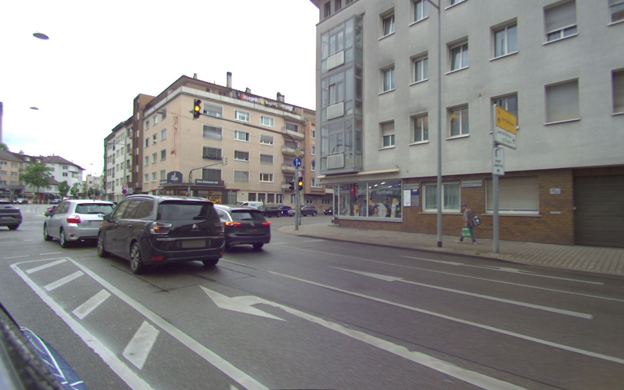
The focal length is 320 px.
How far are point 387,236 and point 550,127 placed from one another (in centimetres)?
755

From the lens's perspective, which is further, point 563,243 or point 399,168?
point 399,168

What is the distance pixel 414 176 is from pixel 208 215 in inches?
470

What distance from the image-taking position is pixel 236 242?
9220mm

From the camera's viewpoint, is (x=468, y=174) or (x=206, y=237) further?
(x=468, y=174)

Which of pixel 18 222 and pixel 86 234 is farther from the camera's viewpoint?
pixel 18 222

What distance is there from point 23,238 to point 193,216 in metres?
10.7

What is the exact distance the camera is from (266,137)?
4948cm

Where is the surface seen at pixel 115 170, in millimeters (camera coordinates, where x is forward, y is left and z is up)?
(68811, 40629, 4832)

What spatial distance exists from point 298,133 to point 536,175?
4399cm

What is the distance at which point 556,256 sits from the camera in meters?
9.63

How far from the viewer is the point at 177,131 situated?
136 ft

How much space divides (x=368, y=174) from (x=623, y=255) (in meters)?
10.8

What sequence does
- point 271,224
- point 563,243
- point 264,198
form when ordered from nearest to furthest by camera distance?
1. point 271,224
2. point 563,243
3. point 264,198

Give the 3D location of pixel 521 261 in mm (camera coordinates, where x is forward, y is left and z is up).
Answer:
(9379, -6205, -1893)

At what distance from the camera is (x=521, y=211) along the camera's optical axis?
42.4ft

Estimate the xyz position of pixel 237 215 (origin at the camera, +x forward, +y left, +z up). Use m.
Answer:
(9.61, 2.05, -0.63)

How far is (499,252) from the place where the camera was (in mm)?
10422

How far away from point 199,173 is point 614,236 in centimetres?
3987

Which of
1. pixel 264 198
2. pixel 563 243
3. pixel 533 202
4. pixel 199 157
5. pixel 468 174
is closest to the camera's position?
pixel 563 243

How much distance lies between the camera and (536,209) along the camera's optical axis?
12.5 meters

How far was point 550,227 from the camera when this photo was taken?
12051 millimetres

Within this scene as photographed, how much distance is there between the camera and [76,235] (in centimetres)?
984
